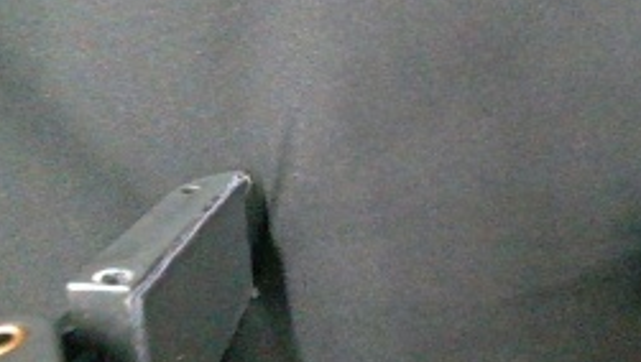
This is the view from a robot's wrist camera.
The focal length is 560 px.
1. What's the distance to the spot at (381, 128) from the camera position (cm)? Return JSON.
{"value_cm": 10.9}
2. What distance is there between the spot at (182, 105) and the spot at (483, 42) (cm)? Return JSON.
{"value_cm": 6.4}
3. Measure the spot at (241, 304) to the spot at (381, 128), straight line. Use cm. Return JSON.
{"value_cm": 4.2}
4. So how far is the spot at (517, 6) from the spot at (369, 284) (cm)? Return JSON.
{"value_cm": 6.7}
5. How far from the camera would you say the spot at (483, 42) is (cm)? Return JSON.
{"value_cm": 11.2}
6. is the camera less than 15 cm away from the spot at (369, 284)
Return JSON.
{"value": true}
7. Depth to the spot at (241, 304), please. Use cm. Return JSON.
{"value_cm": 9.7}
8. What's the distance to the spot at (182, 105) from the camera position (cm)? Return JSON.
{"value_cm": 11.7}
